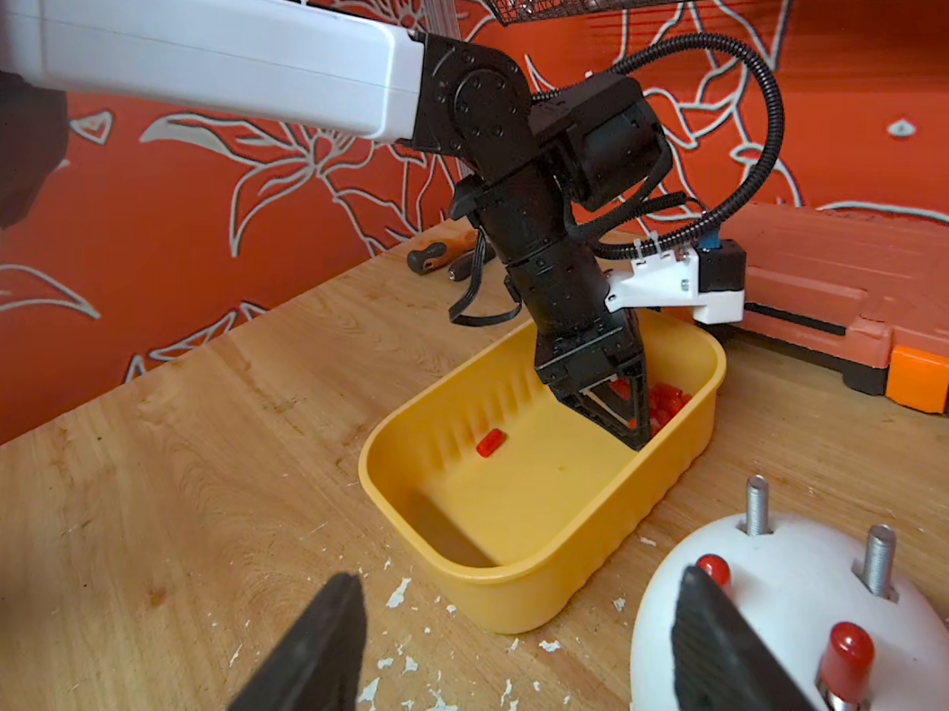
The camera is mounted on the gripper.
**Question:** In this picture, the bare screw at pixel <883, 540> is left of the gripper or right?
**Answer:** Right.

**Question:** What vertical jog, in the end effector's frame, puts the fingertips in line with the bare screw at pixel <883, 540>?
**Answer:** Down: 6.4cm.

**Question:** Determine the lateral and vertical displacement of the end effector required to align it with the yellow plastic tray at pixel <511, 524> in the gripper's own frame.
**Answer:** Left: 0.7cm, down: 21.9cm.

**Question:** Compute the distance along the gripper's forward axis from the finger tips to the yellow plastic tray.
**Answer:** ~20.8cm.

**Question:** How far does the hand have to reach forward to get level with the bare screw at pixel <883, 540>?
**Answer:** ~6.6cm.

